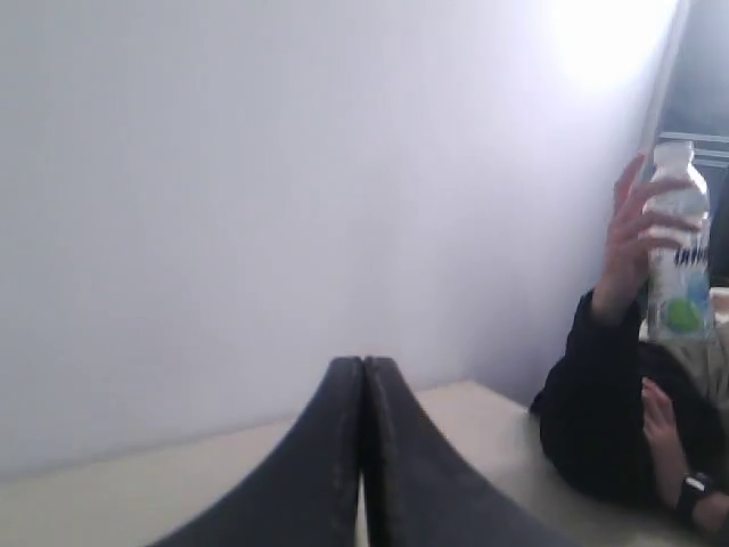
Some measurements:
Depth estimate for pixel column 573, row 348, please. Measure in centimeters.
67.4 centimeters
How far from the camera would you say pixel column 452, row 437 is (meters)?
0.845 meters
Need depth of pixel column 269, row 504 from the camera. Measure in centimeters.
6.6 centimeters
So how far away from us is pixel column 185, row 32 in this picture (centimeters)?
57.9 centimeters
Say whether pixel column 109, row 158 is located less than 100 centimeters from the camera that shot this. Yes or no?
Yes
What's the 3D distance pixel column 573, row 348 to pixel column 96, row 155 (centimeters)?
56.9 centimeters
